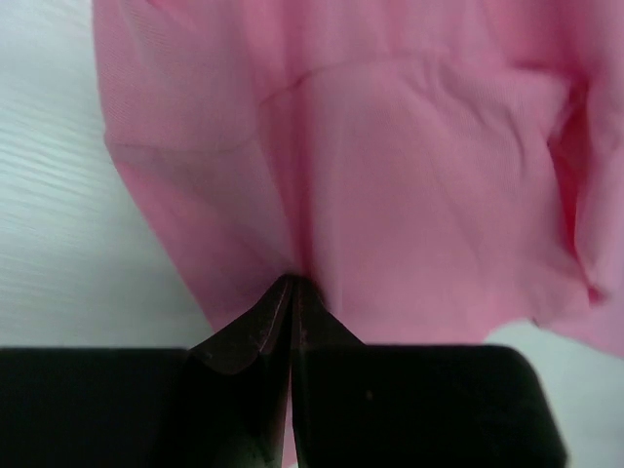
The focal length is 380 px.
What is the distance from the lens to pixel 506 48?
13.5 cm

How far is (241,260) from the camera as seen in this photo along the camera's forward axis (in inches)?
5.31

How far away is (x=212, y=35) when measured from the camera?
0.354 feet

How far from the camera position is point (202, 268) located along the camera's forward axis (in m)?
0.130

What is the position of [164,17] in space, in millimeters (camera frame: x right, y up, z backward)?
(-38, 59, -101)

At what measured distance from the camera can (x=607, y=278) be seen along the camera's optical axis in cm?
18.2

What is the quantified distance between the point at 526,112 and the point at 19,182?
0.549 feet

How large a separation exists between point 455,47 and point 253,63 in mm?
68

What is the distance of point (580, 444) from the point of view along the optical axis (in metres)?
0.259

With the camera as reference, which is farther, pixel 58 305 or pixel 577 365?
pixel 577 365

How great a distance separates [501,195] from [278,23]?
0.107 metres

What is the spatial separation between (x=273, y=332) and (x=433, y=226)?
8.7cm

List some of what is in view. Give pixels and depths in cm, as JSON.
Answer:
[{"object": "light pink soft cloth t-shirt", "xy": [409, 175], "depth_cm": 13.7}]

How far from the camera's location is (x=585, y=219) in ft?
0.541

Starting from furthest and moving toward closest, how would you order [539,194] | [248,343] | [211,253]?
[539,194], [211,253], [248,343]

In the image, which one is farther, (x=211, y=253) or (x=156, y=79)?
(x=211, y=253)

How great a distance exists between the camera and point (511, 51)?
0.446 feet

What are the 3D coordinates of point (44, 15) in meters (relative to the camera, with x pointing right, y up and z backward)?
(-0.060, 0.051, -0.086)
